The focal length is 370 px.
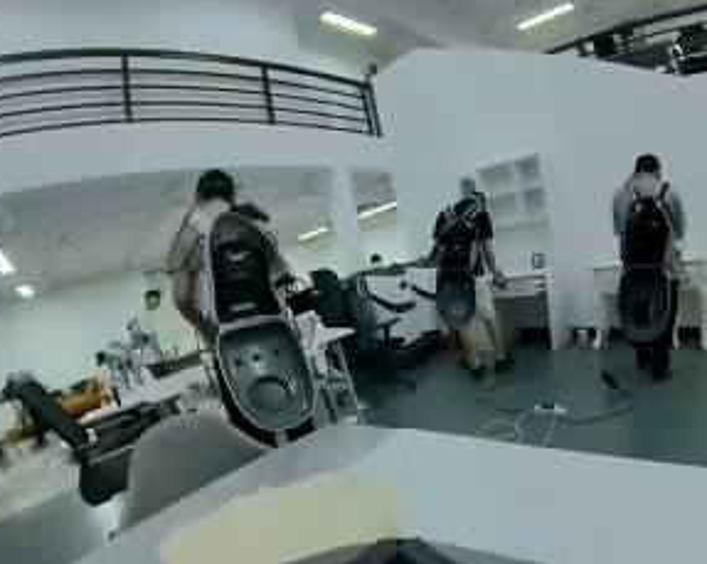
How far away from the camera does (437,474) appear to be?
1.693ft

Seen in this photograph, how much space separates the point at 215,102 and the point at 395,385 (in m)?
3.600

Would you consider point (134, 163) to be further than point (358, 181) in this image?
No

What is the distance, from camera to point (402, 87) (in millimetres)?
4788

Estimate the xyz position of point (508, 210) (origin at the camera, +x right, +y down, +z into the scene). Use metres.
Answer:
(1.646, -0.813, 3.850)

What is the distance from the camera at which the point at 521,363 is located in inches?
123.27

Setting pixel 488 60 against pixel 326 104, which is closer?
pixel 488 60

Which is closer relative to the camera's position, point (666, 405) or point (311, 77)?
point (666, 405)

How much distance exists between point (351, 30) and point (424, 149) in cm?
417.5

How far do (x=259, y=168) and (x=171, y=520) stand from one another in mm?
4050

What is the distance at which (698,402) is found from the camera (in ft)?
5.296

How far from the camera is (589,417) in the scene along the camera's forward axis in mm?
1856

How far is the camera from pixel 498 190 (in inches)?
152.76

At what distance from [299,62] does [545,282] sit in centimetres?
419.5

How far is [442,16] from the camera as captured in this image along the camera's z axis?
6814mm

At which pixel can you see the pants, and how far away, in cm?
(279,533), 42.0 cm

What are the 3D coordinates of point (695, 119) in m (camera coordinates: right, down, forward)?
(2.924, -1.613, 2.474)

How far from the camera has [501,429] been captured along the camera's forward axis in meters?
2.026
